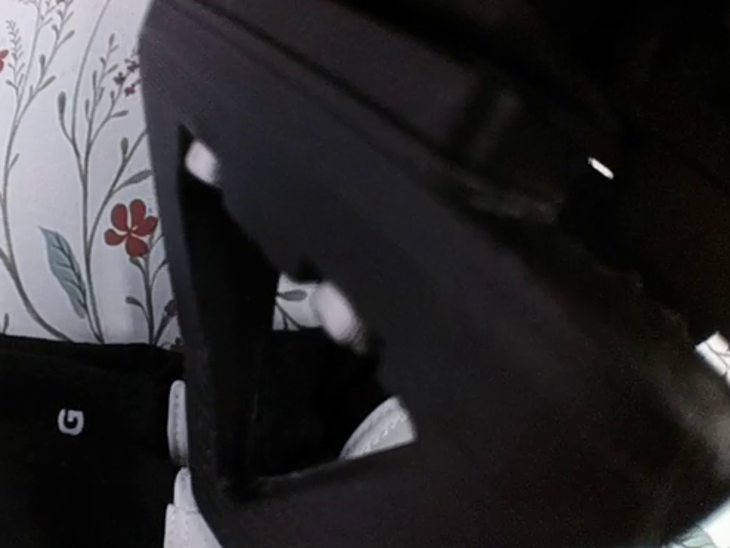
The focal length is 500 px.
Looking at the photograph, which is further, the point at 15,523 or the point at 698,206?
the point at 15,523

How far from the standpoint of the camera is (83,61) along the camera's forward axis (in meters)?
0.13

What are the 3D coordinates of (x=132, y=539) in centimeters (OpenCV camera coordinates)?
(-4.9, 5.7, 9.0)

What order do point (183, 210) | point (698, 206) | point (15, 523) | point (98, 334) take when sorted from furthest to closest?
point (98, 334)
point (15, 523)
point (183, 210)
point (698, 206)

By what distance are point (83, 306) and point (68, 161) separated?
0.04 m

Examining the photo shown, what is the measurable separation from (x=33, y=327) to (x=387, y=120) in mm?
126

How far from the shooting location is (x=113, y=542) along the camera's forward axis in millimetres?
89

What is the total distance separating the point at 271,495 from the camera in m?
0.06

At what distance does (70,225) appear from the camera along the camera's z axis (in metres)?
0.12

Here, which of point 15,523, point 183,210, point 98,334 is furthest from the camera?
point 98,334

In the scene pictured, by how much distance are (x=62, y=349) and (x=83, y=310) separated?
0.01 metres

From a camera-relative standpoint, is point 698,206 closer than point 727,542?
Yes

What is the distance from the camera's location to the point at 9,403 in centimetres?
9.1

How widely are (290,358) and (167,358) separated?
35mm

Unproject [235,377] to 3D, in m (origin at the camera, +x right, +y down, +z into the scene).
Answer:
(-0.018, 0.014, 0.068)

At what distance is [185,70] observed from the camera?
0.04 meters

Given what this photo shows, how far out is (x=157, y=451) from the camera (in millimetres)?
95

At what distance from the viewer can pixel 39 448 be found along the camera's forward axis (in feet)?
0.29

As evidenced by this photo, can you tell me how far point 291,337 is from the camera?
0.11 metres

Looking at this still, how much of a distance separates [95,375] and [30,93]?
0.315 ft

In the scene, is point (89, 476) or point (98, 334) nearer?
point (89, 476)

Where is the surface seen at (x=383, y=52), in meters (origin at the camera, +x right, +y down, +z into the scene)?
(0.001, -0.014, 0.029)
